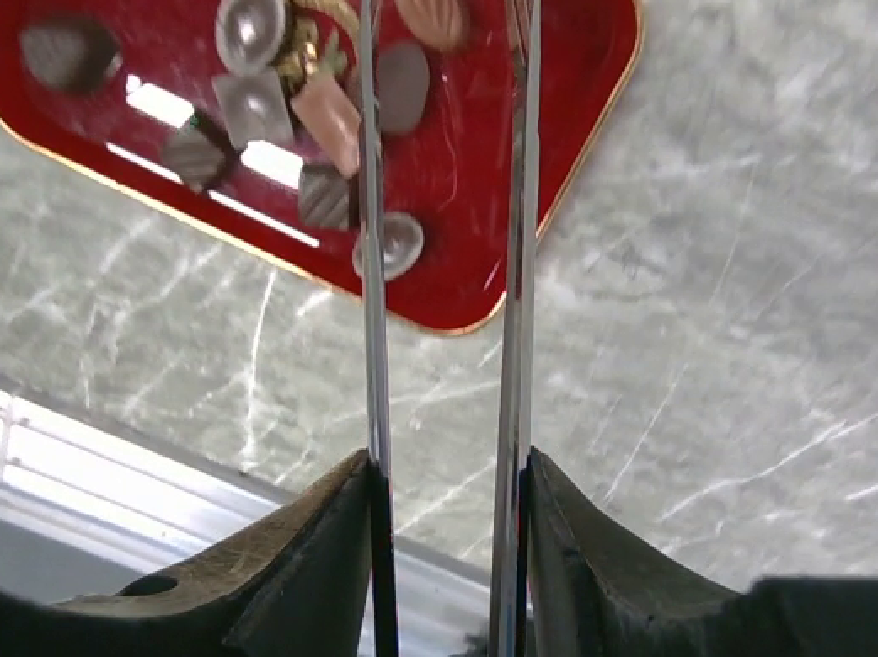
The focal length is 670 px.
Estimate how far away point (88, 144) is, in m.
0.290
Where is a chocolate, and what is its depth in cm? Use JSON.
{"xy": [68, 51], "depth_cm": 26.5}
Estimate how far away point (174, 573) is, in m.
0.082
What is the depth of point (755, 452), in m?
0.354
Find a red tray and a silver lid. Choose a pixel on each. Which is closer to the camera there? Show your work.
Red tray: at (447, 172), depth: about 29.4 cm
Silver lid: at (251, 16), depth: about 25.5 cm
Compare the depths: 25.5 < 29.4
Answer: silver lid
